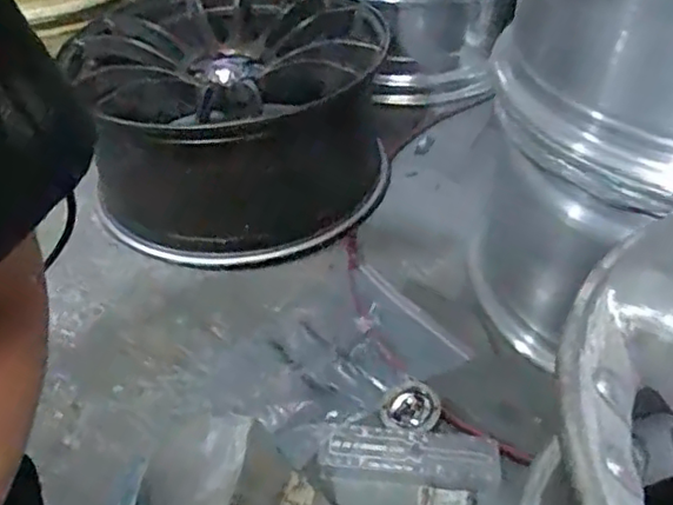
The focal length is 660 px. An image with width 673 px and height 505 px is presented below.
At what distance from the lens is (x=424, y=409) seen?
2.407ft

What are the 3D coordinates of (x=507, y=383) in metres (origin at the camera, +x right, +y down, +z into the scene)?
(0.196, 0.150, 0.774)

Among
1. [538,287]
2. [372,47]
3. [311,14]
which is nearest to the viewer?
[538,287]

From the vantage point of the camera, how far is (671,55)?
21.51 inches

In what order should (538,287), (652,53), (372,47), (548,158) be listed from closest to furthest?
(652,53) → (548,158) → (538,287) → (372,47)

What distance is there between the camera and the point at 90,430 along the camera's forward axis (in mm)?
737

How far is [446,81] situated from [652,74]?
68.8cm

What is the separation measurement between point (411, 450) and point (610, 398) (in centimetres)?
39.3

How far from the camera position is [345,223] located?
3.407ft

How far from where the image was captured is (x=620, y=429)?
312 mm

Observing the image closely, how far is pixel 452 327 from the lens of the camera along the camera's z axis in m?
0.845

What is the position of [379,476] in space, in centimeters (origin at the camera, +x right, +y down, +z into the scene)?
(4.4, 23.1, 68.9)

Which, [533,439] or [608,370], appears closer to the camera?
[608,370]

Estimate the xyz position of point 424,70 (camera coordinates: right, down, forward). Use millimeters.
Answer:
(159, -333, 1220)

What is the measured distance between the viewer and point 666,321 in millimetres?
350

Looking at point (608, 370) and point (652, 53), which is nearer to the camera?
point (608, 370)

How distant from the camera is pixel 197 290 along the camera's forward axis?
3.003 ft

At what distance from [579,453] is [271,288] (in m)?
0.655

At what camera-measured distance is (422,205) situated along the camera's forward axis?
3.525 ft

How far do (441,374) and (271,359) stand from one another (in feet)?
0.679

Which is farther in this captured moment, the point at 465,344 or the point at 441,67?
the point at 441,67

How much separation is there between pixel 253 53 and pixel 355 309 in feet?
1.414

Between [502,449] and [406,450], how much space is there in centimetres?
10.4
